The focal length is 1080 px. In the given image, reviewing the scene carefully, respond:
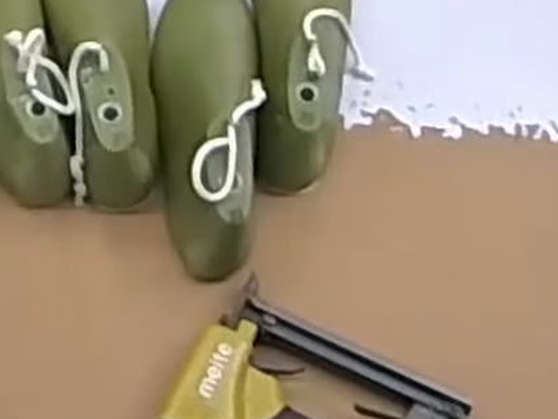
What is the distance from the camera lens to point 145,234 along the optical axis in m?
0.82

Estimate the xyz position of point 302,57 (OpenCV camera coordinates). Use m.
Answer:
(0.016, -0.109, 0.785)

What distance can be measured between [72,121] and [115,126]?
0.04 m

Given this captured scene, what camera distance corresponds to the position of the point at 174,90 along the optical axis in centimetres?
81.0

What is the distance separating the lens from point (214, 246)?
0.76 m

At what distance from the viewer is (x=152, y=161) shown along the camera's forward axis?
80.7 cm

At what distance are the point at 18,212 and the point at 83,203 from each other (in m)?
0.05

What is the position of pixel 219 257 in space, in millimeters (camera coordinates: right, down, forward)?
(-42, 34, 767)

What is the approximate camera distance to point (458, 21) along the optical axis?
94.0 cm

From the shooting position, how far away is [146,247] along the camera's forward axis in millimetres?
818

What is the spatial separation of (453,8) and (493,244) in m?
0.21

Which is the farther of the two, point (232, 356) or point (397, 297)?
point (397, 297)

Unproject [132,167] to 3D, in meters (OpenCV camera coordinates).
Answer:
(-0.104, -0.030, 0.762)

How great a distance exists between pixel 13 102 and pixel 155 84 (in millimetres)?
130

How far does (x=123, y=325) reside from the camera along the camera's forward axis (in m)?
0.80

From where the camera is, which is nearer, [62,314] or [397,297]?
[62,314]

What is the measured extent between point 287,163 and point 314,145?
2.8 centimetres

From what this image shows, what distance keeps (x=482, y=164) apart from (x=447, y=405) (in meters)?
0.21

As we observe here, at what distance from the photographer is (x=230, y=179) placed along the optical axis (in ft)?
2.43

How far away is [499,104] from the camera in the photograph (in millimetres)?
915
